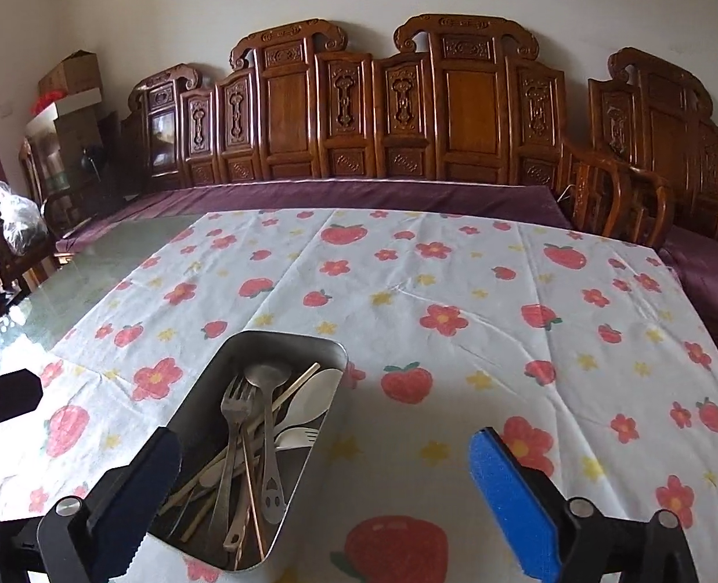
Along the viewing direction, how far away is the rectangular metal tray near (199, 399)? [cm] approx. 27.6 cm
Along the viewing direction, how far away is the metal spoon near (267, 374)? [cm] approx. 31.0 cm
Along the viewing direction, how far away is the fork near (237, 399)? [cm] approx. 27.4 cm
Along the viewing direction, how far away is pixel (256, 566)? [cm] approx. 15.0 cm
